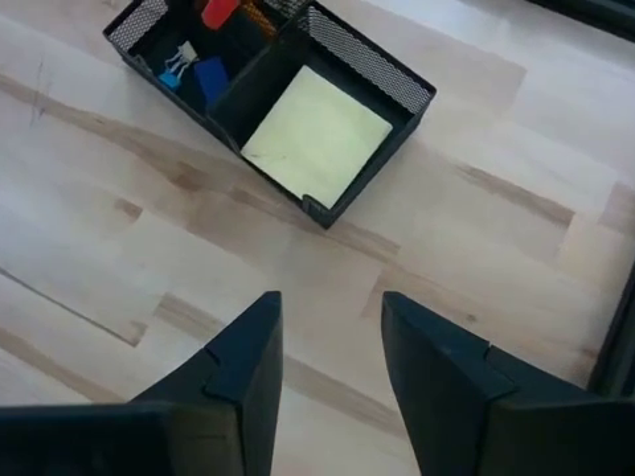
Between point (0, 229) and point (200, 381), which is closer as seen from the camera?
point (200, 381)

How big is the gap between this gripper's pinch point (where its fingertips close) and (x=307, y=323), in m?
0.191

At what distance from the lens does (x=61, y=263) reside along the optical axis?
0.992 feet

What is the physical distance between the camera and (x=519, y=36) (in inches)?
12.92

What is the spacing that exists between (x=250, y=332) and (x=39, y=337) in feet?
0.941

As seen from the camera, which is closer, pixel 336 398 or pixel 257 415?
pixel 257 415

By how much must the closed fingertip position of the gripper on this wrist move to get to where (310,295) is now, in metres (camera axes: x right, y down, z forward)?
(-0.012, 0.022, 0.189)

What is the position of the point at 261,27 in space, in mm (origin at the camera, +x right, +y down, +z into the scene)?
(-42, -156, 314)

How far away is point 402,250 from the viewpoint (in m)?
0.303

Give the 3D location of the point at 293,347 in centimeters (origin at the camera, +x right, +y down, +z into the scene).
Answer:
(-1.7, 7.4, 29.3)

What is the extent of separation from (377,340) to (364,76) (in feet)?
0.602

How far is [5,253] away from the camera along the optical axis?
30.4cm

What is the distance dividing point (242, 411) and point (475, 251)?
0.897 ft

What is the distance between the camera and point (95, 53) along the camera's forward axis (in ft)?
1.081

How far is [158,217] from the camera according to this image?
1.010 ft

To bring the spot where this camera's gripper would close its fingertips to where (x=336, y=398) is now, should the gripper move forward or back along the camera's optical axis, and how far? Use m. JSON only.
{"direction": "forward", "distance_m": 0.178}

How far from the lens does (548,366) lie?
0.952 feet

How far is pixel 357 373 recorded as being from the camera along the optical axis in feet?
0.951

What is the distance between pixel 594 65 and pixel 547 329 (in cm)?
19.9

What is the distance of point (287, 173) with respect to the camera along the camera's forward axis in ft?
1.005

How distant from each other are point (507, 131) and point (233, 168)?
0.201 metres

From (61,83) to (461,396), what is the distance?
14.55 inches

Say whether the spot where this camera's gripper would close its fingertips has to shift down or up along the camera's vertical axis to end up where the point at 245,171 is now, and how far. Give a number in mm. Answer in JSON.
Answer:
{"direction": "up", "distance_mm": 67}

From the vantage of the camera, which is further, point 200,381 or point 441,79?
point 441,79

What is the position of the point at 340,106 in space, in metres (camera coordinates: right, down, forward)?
(0.016, -0.094, 0.307)
